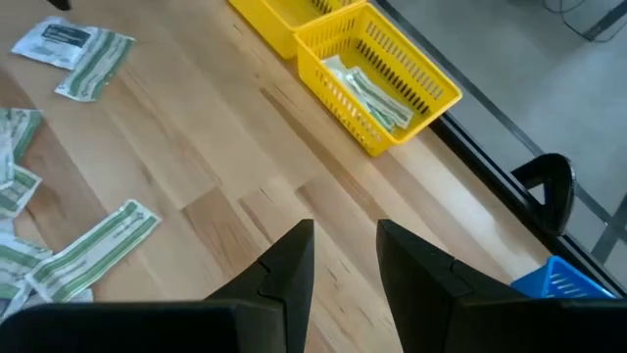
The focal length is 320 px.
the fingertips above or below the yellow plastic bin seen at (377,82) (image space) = below
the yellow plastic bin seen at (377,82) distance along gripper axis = 29 centimetres
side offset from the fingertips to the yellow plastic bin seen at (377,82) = 6 centimetres to the right
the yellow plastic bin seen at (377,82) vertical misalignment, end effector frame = 3 centimetres up
